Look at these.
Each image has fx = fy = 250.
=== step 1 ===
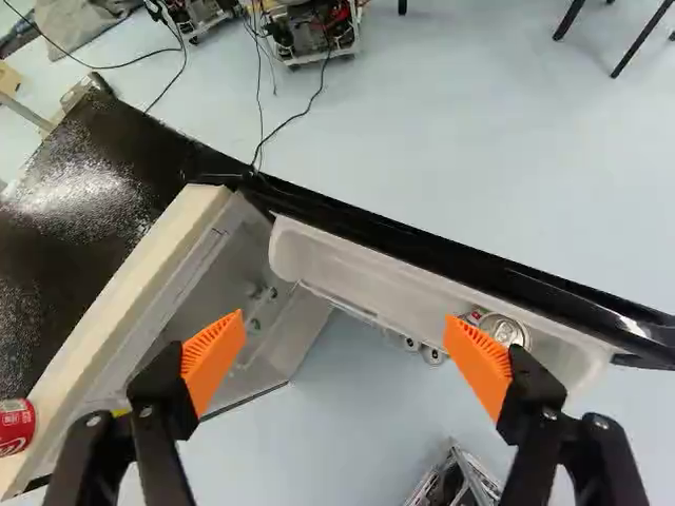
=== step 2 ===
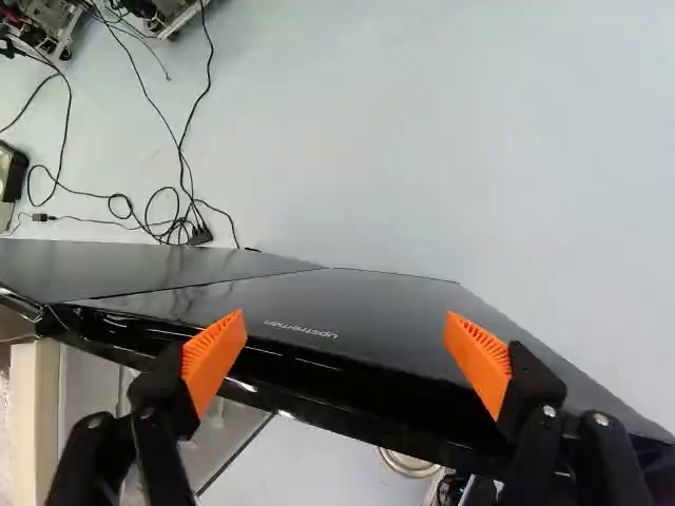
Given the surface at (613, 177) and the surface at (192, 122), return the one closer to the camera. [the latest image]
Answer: surface at (613, 177)
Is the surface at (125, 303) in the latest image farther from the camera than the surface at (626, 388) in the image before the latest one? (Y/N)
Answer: N
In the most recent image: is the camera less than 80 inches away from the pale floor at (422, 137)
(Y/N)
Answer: Y
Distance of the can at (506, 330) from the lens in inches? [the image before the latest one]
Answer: 10.1
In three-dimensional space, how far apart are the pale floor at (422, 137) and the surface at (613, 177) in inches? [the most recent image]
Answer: 23.1
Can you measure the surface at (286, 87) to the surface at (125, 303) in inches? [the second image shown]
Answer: 43.8
